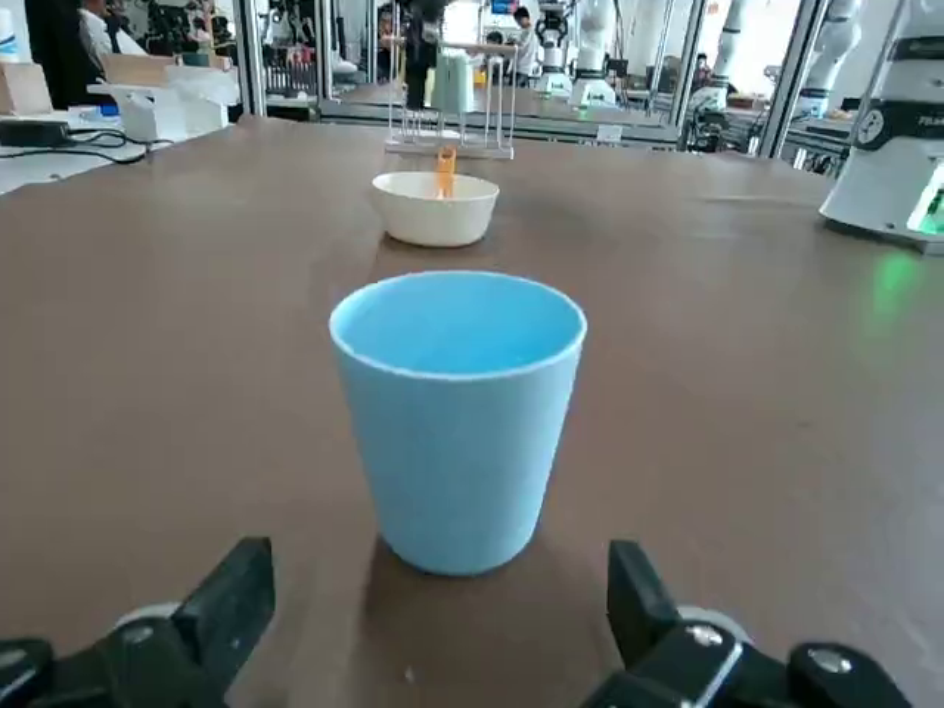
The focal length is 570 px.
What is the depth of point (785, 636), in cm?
18.0
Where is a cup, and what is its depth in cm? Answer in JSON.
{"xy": [459, 413], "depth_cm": 14.6}
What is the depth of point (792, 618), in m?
0.186
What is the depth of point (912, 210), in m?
0.638
